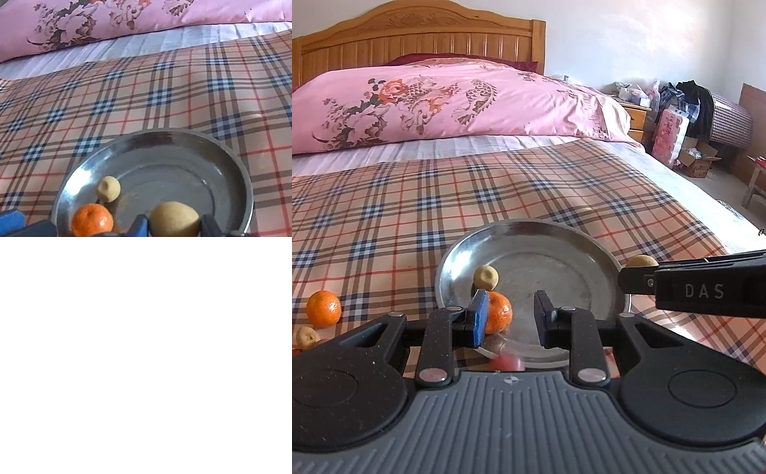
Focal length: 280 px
Q1. Please tell me the depth of point x=108, y=75 as seen from the camera. Use cm.
A1. 56.2cm

Q2. Checking: how far is the small yellow fruit located at x=108, y=188 from the round metal plate located at x=227, y=170, in cm?
A2. 13.2cm

Q3. How far is point x=196, y=135 from me, looking through this camera, in cm?
A3. 33.6cm

Q4. Of the larger yellow fruit located at x=174, y=224 and the round metal plate located at x=227, y=170, which is a longer way from the camera?
A4. the round metal plate

Q5. how much behind the small yellow fruit located at x=108, y=188 is point x=14, y=201
Use cm.
A5. 4.9cm

Q6. closest to cam between point x=117, y=209 and point x=240, y=193?
A6. point x=240, y=193

